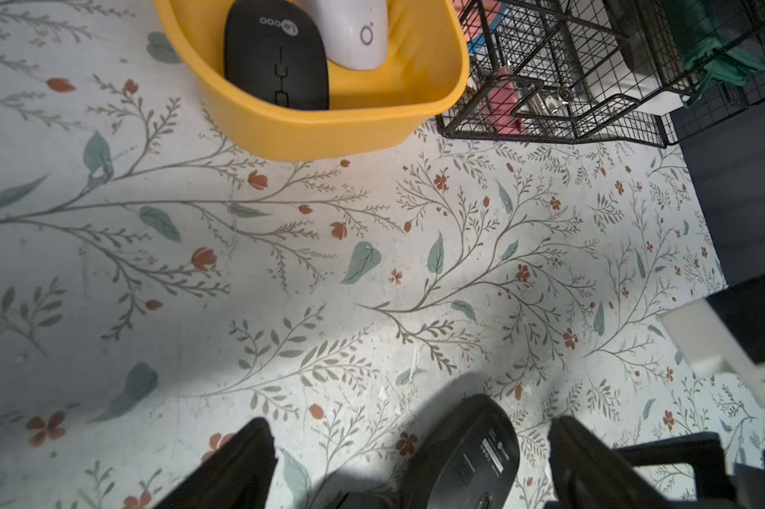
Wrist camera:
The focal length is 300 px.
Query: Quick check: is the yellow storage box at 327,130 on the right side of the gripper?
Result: no
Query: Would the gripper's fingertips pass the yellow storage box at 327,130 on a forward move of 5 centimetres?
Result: no
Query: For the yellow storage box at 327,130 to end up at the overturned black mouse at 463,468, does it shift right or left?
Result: right
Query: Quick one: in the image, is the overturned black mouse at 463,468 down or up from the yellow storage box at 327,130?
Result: down
